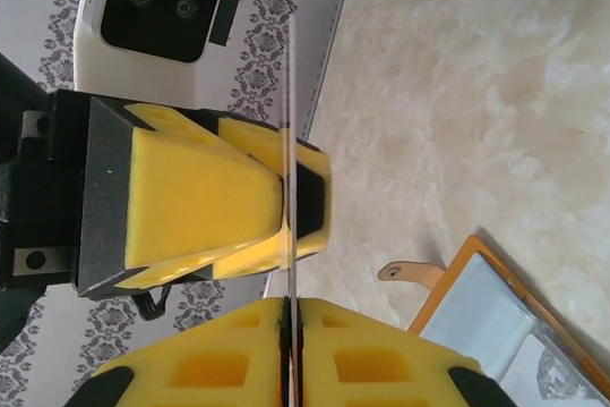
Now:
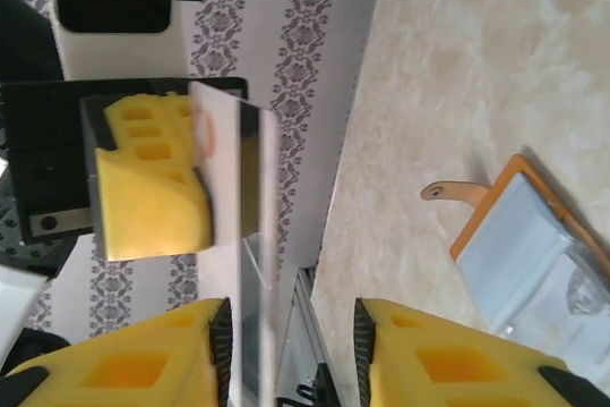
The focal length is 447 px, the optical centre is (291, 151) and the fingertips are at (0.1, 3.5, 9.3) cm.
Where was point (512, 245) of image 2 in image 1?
[474, 327]
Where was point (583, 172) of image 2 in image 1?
[539, 252]
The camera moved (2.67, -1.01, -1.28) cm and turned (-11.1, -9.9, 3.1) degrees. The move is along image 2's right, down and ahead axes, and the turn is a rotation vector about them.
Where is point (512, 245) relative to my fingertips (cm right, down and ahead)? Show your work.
Match in image 1: (474, 327)
Lens distortion: small
Without the rotation = (474, 327) rotated by (11.1, 9.9, -3.1) degrees = (566, 232)
Shift in x = 566 − 512 = 54 px
Pixels from centre = 566 − 291 = 275 px
Depth = (focal length × move right − pixels from centre × move ahead) ÷ shift = (447 × 2.67 − 275 × (-1.28)) ÷ 54 = (1193.49 − (-352)) ÷ 54 = 1545.49 ÷ 54 = 28.6 cm
Right of the camera ≈ 14.2 cm
Down from the camera ≈ 6.1 cm
From the fingertips = (right, down, depth) − fingertips = (14.2, 6.1, 28.6) − (0.1, 3.5, 9.3) = (14.1, 2.6, 19.3) cm
Is that point where the fingertips would close? no
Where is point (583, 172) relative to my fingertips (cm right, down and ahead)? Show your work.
Match in image 1: (539, 252)
Lens distortion: small
Without the rotation = (539, 252) rotated by (11.1, 9.9, -3.1) degrees = (648, 153)
Shift in x = 648 − 583 = 65 px
Pixels from centre = 648 − 291 = 357 px
Depth = (focal length × move right − pixels from centre × move ahead) ÷ shift = (447 × 2.67 − 357 × (-1.28)) ÷ 65 = (1193.49 − (-456.96)) ÷ 65 = 1650.45 ÷ 65 = 25.4 cm
Right of the camera ≈ 16.8 cm
Down from the camera ≈ 1.3 cm
From the fingertips = (right, down, depth) − fingertips = (16.8, 1.3, 25.4) − (0.1, 3.5, 9.3) = (16.7, -2.2, 16.1) cm
Is that point where the fingertips would close? no
